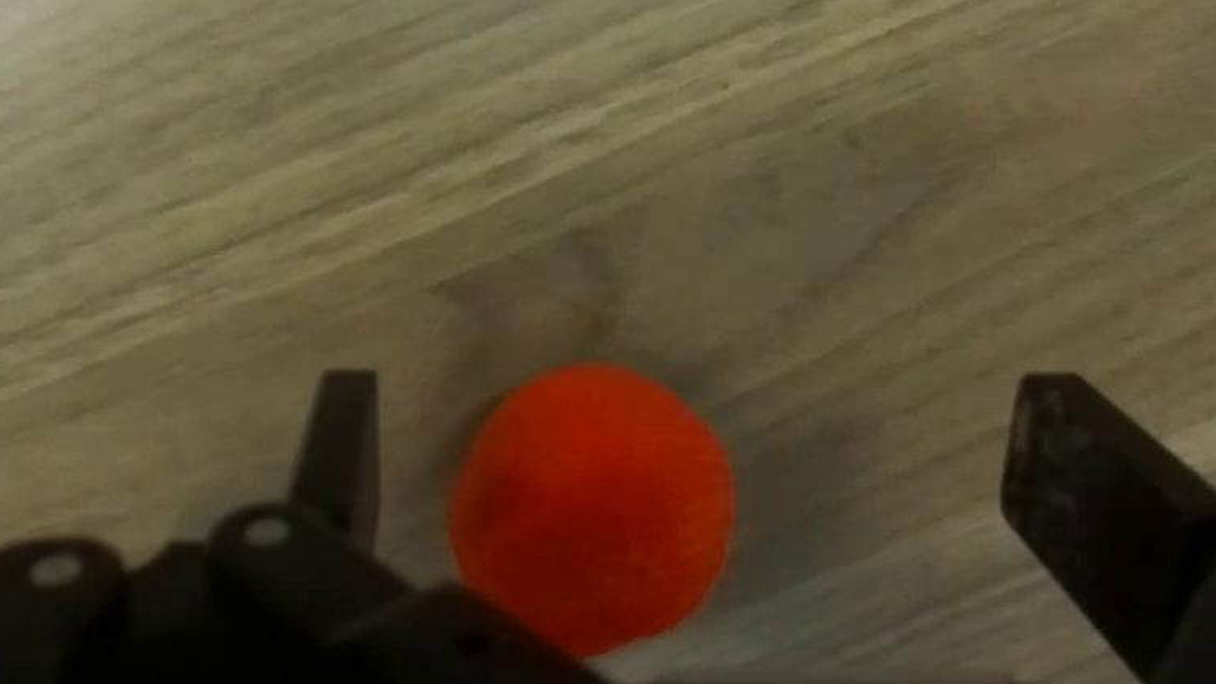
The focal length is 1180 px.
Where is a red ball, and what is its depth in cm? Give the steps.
Location: (594, 487)
Edge pixels: (483, 429), (710, 585)
Apparent size = √((710 - 483)² + (585 - 429)²) = 275 px
Real size ≈ 4.1 cm
Distance = focal length × real size / apparent size = 1180 × 4.1 / 275 = 17.6 cm
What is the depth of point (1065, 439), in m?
0.144
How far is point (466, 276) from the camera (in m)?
0.202
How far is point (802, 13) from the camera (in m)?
0.200
